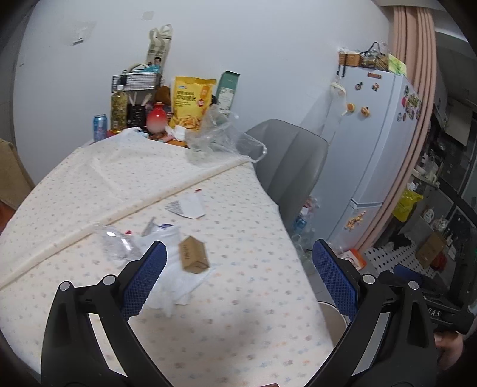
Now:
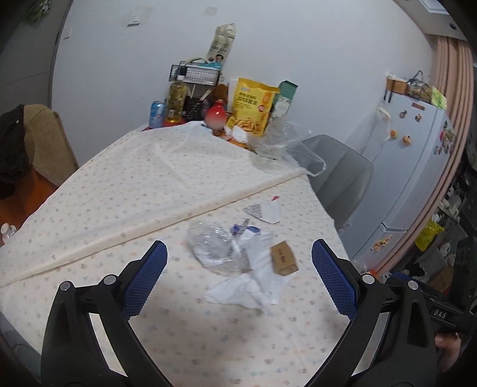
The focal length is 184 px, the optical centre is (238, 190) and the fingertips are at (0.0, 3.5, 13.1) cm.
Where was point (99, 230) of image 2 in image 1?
[40, 244]
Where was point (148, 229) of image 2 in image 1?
[76, 238]
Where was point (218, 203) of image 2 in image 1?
[138, 205]
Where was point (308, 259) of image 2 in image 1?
[234, 252]
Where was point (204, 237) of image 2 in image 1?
[106, 240]
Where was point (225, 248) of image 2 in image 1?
[123, 248]
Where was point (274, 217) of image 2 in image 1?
[195, 212]
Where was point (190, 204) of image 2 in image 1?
[111, 210]
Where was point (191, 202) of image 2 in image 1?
[113, 208]
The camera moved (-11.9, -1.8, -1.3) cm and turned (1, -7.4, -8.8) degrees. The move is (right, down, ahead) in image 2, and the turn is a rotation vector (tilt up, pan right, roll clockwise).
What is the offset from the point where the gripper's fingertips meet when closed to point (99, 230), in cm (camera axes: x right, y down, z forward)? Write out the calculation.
Same point in image 1: (40, 244)
Lens distortion: too large to triangulate
Depth ≈ 21.5 cm
Right of the camera ≈ -21.0 cm
Down from the camera ≈ 6.0 cm
From the fingertips = (right, down, depth) - fingertips = (-21.0, 6.0, 21.5) - (0.0, 3.5, 13.1) = (-21.0, 2.5, 8.4) cm
Between the fingers? no
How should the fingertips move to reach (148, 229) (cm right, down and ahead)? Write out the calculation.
Same point in image 1: (76, 238)
Lens distortion: too large to triangulate
Depth ≈ 26.6 cm
Right of the camera ≈ -14.4 cm
Down from the camera ≈ 6.3 cm
From the fingertips = (right, down, depth) - fingertips = (-14.4, 6.3, 26.6) - (0.0, 3.5, 13.1) = (-14.4, 2.8, 13.5) cm
Between the fingers? no
